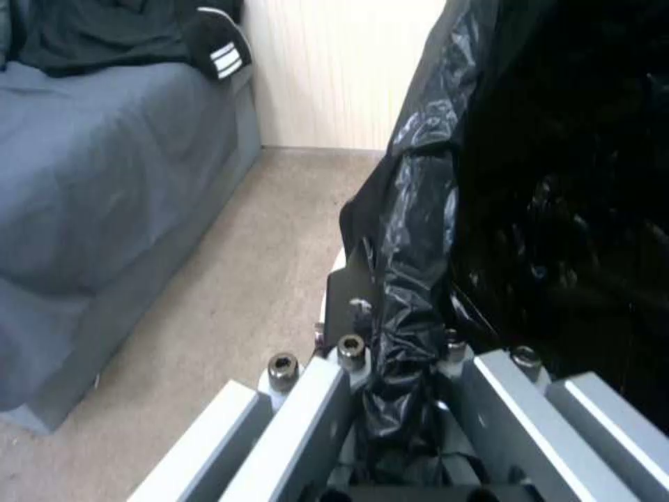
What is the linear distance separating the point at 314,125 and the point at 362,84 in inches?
6.67

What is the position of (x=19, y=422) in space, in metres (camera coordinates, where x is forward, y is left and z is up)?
(0.542, 0.498, -0.198)

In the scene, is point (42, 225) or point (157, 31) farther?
point (157, 31)

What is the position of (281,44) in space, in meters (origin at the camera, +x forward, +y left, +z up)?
(0.903, 0.141, 0.415)

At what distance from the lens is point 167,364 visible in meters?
0.597

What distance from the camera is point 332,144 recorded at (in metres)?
1.004

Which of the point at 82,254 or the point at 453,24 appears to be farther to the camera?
the point at 82,254

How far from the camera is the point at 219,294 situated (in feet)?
2.266

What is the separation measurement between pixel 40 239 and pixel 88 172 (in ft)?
0.324

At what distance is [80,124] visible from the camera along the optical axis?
53.2cm

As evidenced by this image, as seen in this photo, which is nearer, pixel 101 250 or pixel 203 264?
pixel 101 250

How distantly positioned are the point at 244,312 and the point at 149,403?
0.622 feet

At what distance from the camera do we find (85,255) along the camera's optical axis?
19.74 inches

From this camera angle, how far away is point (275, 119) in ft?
3.334

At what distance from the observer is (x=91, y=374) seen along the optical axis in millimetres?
586

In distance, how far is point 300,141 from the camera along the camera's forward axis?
1028 millimetres

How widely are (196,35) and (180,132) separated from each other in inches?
7.69
